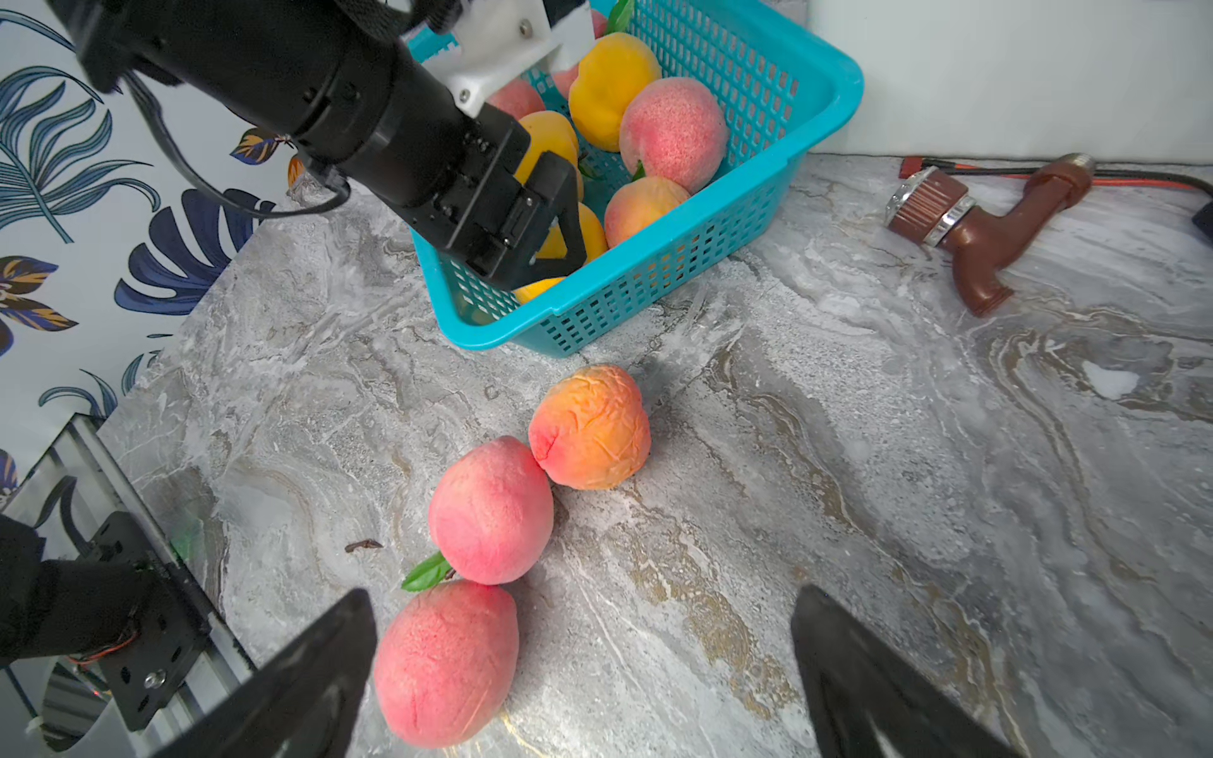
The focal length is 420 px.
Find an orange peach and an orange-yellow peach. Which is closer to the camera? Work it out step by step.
Orange peach: at (646, 198), depth ≈ 27.9 cm
Orange-yellow peach: at (591, 440), depth ≈ 23.5 cm
Comparison: 23.5 < 27.9
Closer: orange-yellow peach
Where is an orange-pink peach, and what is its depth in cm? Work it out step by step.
Pixel: (490, 506)
Endpoints: (457, 462), (531, 566)
Span in pixels = √((531 - 457)² + (566 - 462)²) = 128 px
Actual span ≈ 6.8 cm
Distance = focal length · actual span / span in pixels = 420 · 6.8 / 128 = 22.3 cm
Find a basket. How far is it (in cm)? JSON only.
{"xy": [785, 85], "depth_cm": 25.9}
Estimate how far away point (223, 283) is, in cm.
54.0
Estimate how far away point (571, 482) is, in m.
0.24
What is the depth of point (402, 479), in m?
0.34
